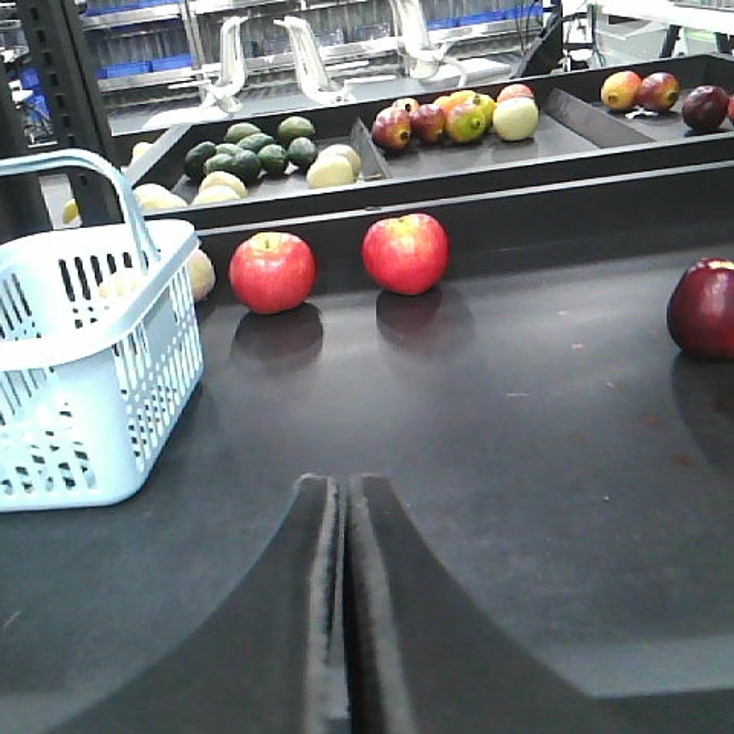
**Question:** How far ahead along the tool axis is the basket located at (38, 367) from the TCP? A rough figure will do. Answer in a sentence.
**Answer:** Moving straight along its axis, the tool tip reaches the level of the basket located at (38, 367) after 37 centimeters.

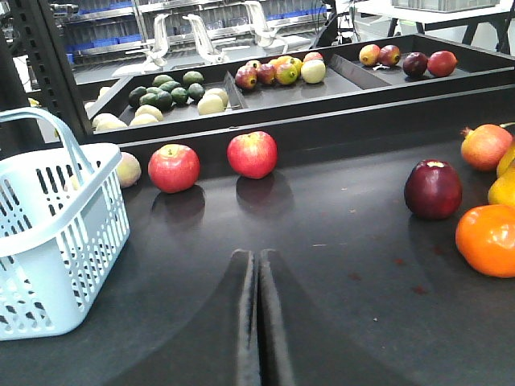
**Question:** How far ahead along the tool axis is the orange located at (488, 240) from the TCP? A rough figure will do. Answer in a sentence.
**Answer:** Moving straight along its axis, the tool tip reaches the level of the orange located at (488, 240) after 29 centimeters.

